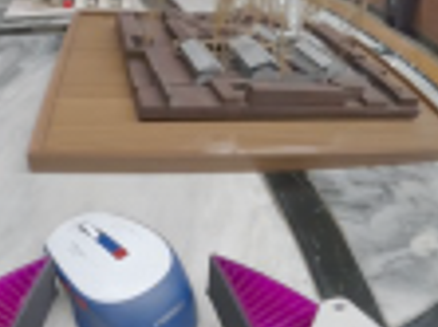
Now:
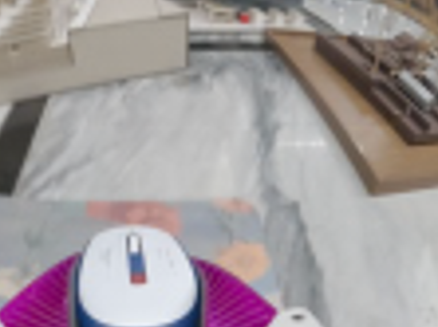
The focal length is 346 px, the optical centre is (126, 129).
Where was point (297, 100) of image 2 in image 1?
[41, 77]
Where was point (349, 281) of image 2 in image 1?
out of view
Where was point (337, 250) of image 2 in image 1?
out of view
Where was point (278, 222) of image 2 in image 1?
out of view
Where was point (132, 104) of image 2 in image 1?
out of view
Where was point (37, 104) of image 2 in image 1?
out of view
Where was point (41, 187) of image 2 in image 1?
out of view
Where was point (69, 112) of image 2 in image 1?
out of view
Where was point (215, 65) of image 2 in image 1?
out of view
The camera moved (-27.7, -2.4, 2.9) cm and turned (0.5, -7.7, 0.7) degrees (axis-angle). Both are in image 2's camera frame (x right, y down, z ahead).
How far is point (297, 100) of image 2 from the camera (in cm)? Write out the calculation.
In image 1: (41, 77)
Lens distortion: too large to triangulate
Depth ≈ 41.7 cm
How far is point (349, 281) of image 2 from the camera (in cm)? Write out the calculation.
In image 1: out of view, so can't triangulate
Depth ≈ 19.9 cm
